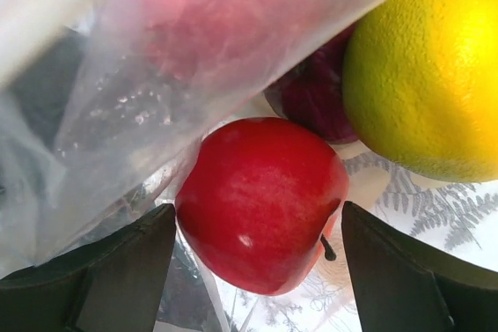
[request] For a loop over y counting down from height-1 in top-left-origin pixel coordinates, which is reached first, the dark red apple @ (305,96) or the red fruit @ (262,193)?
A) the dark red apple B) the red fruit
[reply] B
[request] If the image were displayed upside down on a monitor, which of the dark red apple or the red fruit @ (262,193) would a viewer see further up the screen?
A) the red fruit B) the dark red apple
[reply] A
